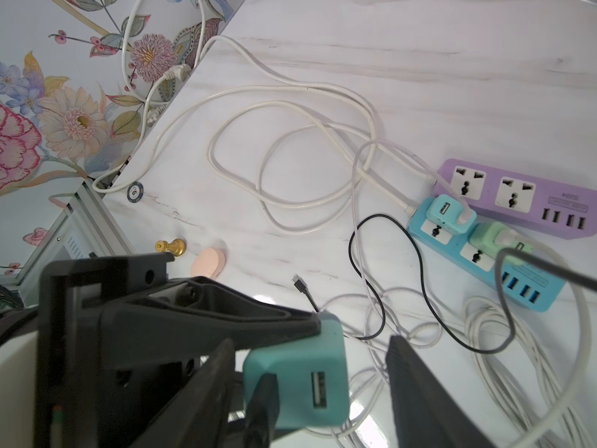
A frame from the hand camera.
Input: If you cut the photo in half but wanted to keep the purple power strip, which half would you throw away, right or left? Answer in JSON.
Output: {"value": "left"}
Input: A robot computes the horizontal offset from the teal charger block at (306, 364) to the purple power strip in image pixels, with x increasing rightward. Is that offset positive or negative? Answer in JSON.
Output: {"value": "positive"}
